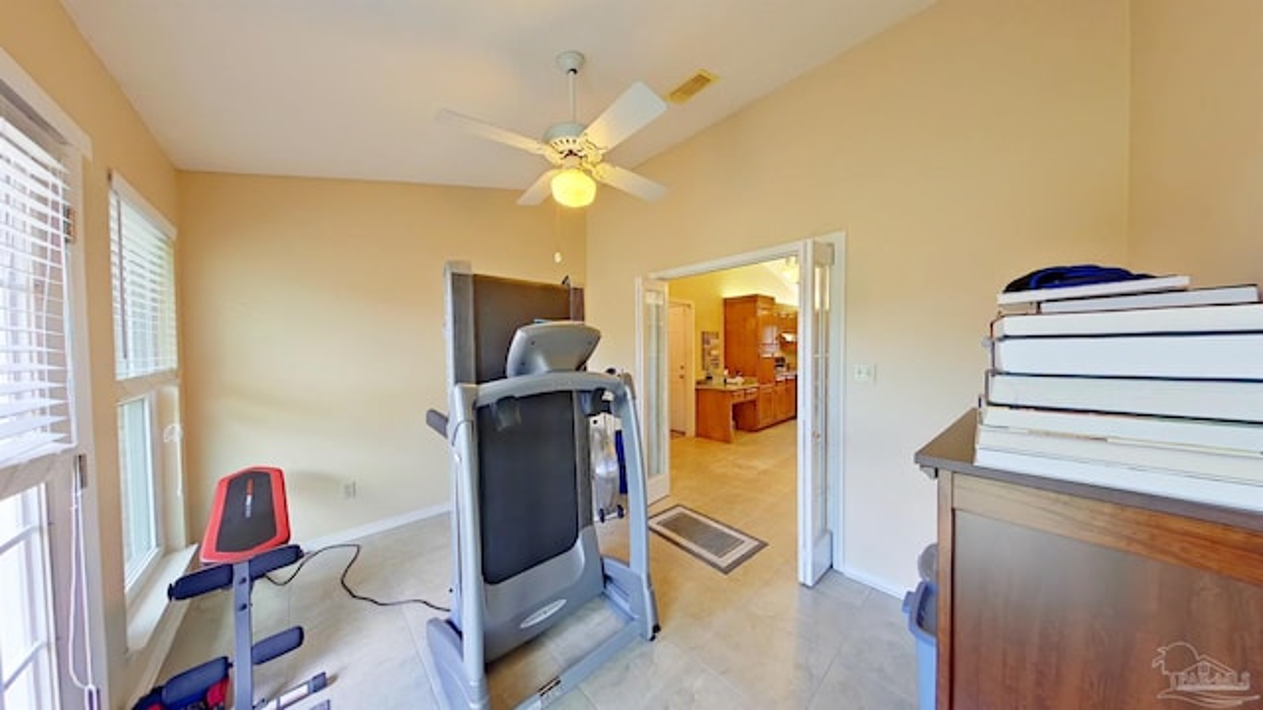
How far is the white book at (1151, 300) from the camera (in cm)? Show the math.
Opposite edges: (1038, 311), (1260, 292)
Physical size ≈ 32.9 cm
Size in pixels = √((1260 - 1038)² + (311 - 292)²) = 223 px
Focal length ≈ 410 px
Distance = focal length · physical size / size in pixels = 410 · 32.9 / 223 = 60.5 cm
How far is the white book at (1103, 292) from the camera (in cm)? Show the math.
Opposite edges: (996, 299), (1189, 281)
Physical size ≈ 30.9 cm
Size in pixels = √((1189 - 996)² + (299 - 281)²) = 194 px
Distance = focal length · physical size / size in pixels = 410 · 30.9 / 194 = 65.3 cm
